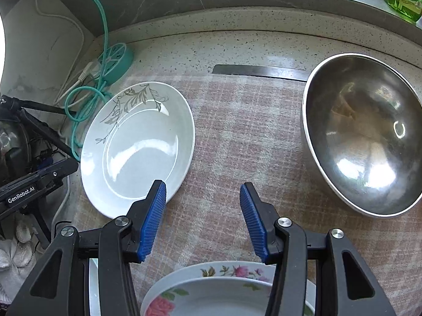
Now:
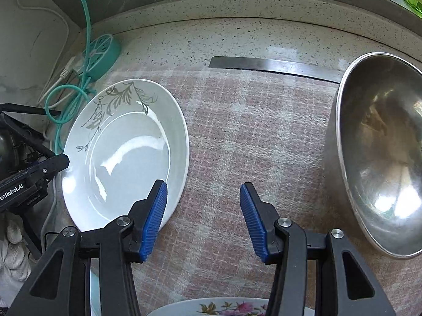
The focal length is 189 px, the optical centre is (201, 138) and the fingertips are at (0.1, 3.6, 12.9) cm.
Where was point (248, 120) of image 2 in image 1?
[243, 114]
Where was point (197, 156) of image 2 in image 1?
[201, 143]
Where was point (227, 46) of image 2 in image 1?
[228, 55]
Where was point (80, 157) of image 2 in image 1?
[98, 148]
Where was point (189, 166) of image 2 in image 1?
[194, 152]
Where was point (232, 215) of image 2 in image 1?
[229, 190]
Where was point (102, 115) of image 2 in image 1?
[120, 112]
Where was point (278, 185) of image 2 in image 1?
[267, 165]
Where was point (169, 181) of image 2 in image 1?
[176, 166]
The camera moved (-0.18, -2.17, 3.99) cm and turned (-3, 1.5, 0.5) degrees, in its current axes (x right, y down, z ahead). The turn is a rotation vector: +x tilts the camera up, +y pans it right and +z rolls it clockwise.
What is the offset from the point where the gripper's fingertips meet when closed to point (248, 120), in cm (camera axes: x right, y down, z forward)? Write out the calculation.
Same point in image 1: (243, 114)
Lens distortion: small
With the camera's turn undone = (243, 114) rotated by (3, -1.5, -0.5) degrees = (238, 104)
Parallax in y = 104 - 120 = -16 px
Pixels from centre = 104 - 138 = -34 px
Depth = (focal length * move down - pixels from centre * move ahead) / parallax = (189 * (-2.17) - (-34) * 3.99) / (-16) = (-410.13 - (-135.66)) / (-16) = -274.47 / (-16) = 17.2 cm
Right of the camera ~ 4.4 cm
Down from the camera ~ -1.6 cm
Offset = (right, down, depth) - fingertips = (4.4, -1.6, 17.2) - (0.1, 3.6, 12.9) = (4.3, -5.2, 4.3) cm
Between the fingers? no
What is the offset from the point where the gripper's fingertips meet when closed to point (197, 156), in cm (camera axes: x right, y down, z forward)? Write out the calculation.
Same point in image 1: (201, 143)
Lens distortion: small
With the camera's turn undone = (201, 143) rotated by (3, -1.5, -0.5) degrees = (196, 133)
Parallax in y = 133 - 156 = -23 px
Pixels from centre = 133 - 138 = -5 px
Depth = (focal length * move down - pixels from centre * move ahead) / parallax = (189 * (-2.17) - (-5) * 3.99) / (-23) = (-410.13 - (-19.95)) / (-23) = -390.18 / (-23) = 17.0 cm
Right of the camera = (x - centre x) * depth / focal length = (197 - 201) * 17.0 / 189 = -0.4 cm
Down from the camera = (y - centre y) * depth / focal length = (156 - 138) * 17.0 / 189 = 1.6 cm
Offset = (right, down, depth) - fingertips = (-0.4, 1.6, 17.0) - (0.1, 3.6, 12.9) = (-0.5, -2.0, 4.1) cm
Between the fingers? no
